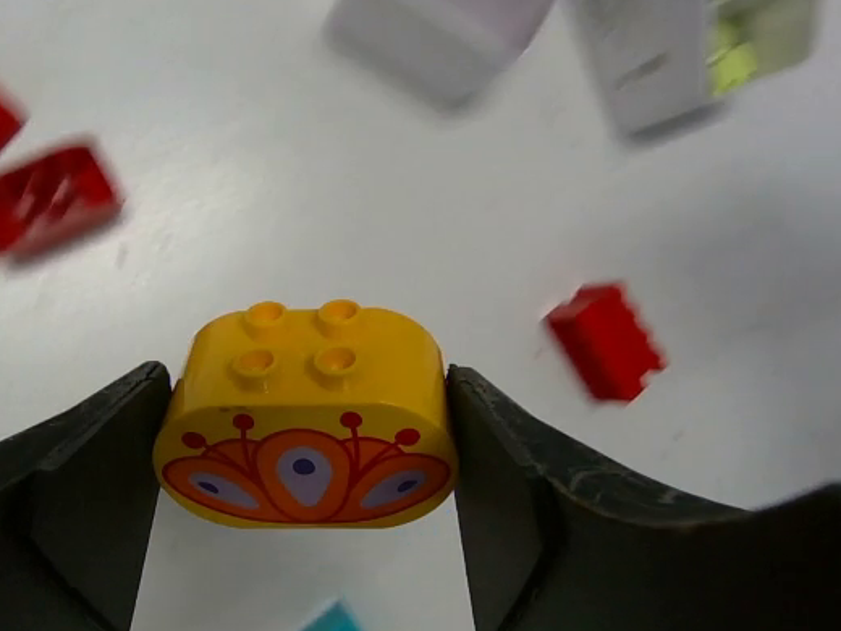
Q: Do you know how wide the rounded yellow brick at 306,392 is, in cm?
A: Around 5.4 centimetres across.
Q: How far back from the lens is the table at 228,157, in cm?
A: 34.0 centimetres or so.
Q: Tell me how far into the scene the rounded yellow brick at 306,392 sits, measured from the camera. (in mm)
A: Depth: 119 millimetres.
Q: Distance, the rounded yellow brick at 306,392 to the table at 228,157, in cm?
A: 24.6 centimetres or so.
